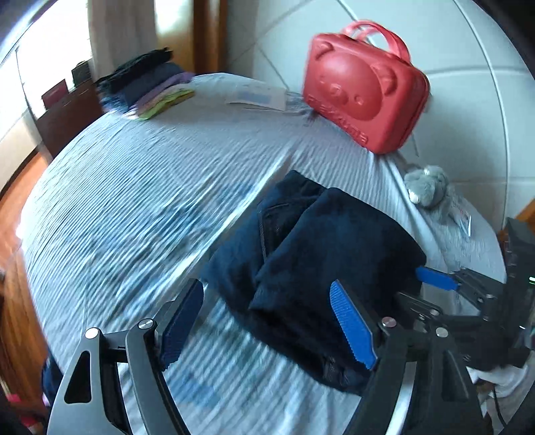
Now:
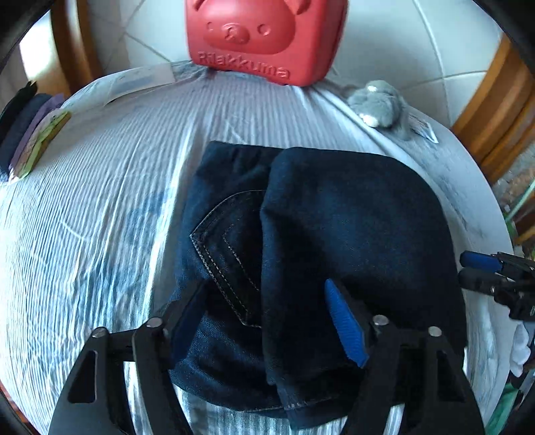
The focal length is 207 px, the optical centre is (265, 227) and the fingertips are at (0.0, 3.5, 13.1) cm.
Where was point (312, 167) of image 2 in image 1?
[342, 202]
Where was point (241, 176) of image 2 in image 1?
[302, 196]
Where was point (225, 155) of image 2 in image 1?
[298, 180]
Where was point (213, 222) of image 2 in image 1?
[274, 211]
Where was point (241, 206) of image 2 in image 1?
[294, 211]
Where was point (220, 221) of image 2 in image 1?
[278, 212]
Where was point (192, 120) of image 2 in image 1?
[287, 148]
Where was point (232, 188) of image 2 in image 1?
[294, 200]
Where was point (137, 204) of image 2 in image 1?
[232, 185]
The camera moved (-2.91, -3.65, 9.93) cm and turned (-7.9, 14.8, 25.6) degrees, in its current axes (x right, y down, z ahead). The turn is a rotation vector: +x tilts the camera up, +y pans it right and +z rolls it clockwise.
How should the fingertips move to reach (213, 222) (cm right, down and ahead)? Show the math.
Match in image 1: (274, 211)
Lens distortion: small
Without the rotation = (274, 211) rotated by (7.9, -14.8, -25.6) degrees = (206, 192)
Disparity in y = 192 − 222 = -30 px
Pixels from centre = 192 − 227 = -35 px
Depth = (focal length × move down − pixels from centre × move ahead) ÷ disparity = (207 × (-3.65) − (-35) × 9.93) ÷ (-30) = (-755.55 − (-347.55)) ÷ (-30) = -408 ÷ (-30) = 13.6 cm
Right of the camera = (x − centre x) × depth ÷ focal length = (213 − 265) × 13.6 ÷ 207 = -3.4 cm
Down from the camera = (y − centre y) × depth ÷ focal length = (222 − 227) × 13.6 ÷ 207 = -0.3 cm
From the fingertips = (right, down, depth) − fingertips = (-3.4, -0.3, 13.6) − (0.0, 3.5, 13.1) = (-3.4, -3.8, 0.5) cm
Is that point where the fingertips would close? no
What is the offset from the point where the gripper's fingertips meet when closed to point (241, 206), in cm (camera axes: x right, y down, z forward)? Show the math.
Match in image 1: (294, 211)
Lens distortion: small
Without the rotation = (294, 211) rotated by (7.9, -14.8, -25.6) degrees = (225, 183)
Disparity in y = 183 − 206 = -23 px
Pixels from centre = 183 − 227 = -44 px
Depth = (focal length × move down − pixels from centre × move ahead) ÷ disparity = (207 × (-3.65) − (-44) × 9.93) ÷ (-23) = (-755.55 − (-436.92)) ÷ (-23) = -318.63 ÷ (-23) = 13.9 cm
Right of the camera = (x − centre x) × depth ÷ focal length = (241 − 265) × 13.9 ÷ 207 = -1.6 cm
Down from the camera = (y − centre y) × depth ÷ focal length = (206 − 227) × 13.9 ÷ 207 = -1.4 cm
From the fingertips = (right, down, depth) − fingertips = (-1.6, -1.4, 13.9) − (0.0, 3.5, 13.1) = (-1.6, -4.9, 0.8) cm
Is that point where the fingertips would close? no
